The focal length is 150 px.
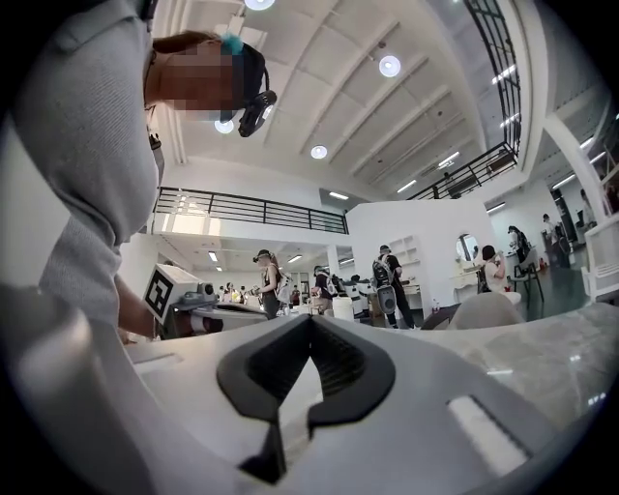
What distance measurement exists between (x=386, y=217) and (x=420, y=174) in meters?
5.01

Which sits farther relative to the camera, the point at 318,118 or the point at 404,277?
the point at 318,118

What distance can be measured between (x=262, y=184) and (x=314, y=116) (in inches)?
118.33

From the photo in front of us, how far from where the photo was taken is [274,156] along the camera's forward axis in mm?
4965

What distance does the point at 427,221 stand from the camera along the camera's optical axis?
289.0 cm

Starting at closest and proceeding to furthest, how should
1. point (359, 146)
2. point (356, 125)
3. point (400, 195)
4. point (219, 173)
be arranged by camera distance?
1. point (219, 173)
2. point (356, 125)
3. point (359, 146)
4. point (400, 195)

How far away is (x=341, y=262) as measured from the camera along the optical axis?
24.739 feet

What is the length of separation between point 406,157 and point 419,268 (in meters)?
5.45

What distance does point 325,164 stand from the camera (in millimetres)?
6172

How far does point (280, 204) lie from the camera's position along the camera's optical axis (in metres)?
4.41

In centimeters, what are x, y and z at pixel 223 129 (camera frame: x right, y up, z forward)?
(-232.2, 295.7, 286.2)

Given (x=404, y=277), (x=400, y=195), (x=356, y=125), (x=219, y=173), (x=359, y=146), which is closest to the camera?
(x=404, y=277)

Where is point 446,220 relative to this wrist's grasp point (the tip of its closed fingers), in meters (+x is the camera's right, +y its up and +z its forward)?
(2.928, 0.524, 2.407)

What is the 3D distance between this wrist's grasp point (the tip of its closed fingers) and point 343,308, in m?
0.55

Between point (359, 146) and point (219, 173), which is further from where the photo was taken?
point (359, 146)

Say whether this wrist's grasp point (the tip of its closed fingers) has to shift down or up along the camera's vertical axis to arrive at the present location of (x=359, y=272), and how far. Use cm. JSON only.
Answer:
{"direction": "down", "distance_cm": 94.9}

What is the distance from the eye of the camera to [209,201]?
3.41m

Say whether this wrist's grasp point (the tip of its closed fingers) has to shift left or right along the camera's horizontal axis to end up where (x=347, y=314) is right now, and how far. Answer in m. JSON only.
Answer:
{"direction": "right", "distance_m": 0.156}

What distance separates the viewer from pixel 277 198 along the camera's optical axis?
4513 millimetres

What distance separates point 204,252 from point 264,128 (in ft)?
15.83

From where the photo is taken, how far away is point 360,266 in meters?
4.71

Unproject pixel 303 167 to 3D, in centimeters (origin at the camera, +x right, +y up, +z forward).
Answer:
(-39.9, 302.6, 550.4)

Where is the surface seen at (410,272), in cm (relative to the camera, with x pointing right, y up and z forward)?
(236.5, -72.4, 311.4)

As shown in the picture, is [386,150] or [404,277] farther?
[386,150]

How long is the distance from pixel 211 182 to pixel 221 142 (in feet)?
5.85

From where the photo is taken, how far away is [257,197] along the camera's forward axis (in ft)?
13.71

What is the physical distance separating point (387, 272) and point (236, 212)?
12.897ft
